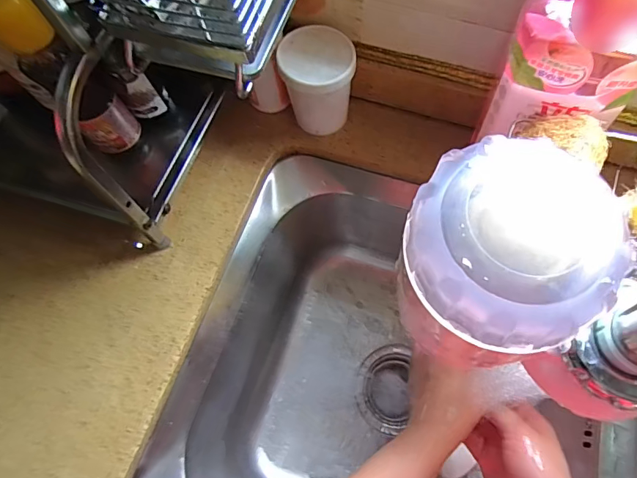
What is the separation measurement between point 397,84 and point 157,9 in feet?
0.85

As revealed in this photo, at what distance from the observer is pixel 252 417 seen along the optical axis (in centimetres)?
52.5

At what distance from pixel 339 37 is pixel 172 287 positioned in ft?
0.90

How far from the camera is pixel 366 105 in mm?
474

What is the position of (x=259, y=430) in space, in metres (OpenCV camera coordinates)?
(-0.066, 0.224, 0.530)

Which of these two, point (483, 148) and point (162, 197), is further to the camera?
point (162, 197)

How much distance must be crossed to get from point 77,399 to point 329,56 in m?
0.36

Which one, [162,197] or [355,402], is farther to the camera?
[355,402]

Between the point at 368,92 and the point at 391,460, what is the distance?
346 millimetres

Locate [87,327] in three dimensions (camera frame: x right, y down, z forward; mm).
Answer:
(-194, 75, 403)

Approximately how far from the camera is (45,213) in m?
0.65

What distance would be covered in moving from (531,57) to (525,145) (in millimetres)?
200

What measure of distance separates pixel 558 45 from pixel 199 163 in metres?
0.34

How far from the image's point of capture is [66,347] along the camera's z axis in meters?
0.40

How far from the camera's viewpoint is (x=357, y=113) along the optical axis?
48.0cm

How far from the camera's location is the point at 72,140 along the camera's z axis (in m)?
0.28

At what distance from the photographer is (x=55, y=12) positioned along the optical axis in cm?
25.2

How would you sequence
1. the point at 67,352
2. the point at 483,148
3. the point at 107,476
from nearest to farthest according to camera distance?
the point at 483,148, the point at 107,476, the point at 67,352

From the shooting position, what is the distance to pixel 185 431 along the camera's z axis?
40.0cm

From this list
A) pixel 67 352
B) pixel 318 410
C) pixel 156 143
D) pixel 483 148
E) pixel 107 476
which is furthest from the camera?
pixel 318 410

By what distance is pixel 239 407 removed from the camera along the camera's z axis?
52.8 centimetres

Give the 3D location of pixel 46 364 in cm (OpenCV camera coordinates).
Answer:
(-22.1, 10.3, 39.4)

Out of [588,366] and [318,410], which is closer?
[588,366]
